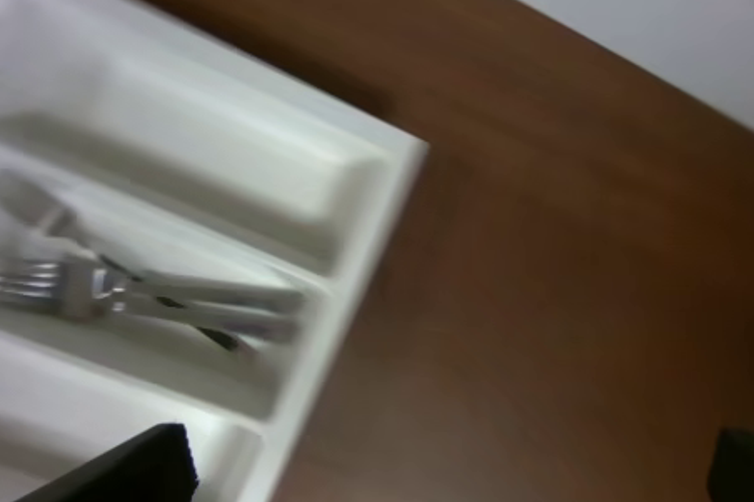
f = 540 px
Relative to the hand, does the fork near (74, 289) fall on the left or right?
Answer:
Left
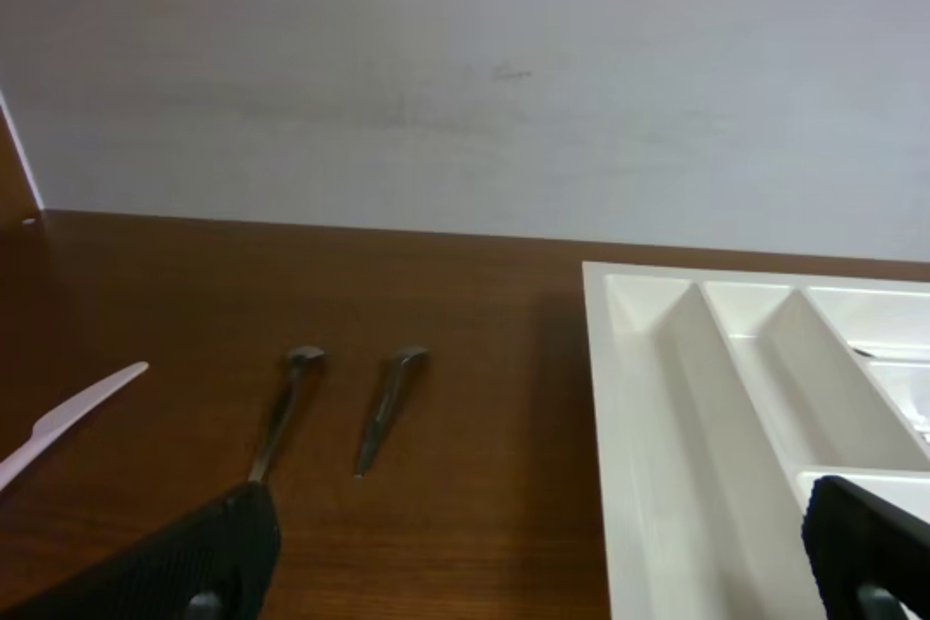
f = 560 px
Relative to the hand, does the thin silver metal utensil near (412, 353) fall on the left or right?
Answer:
Left
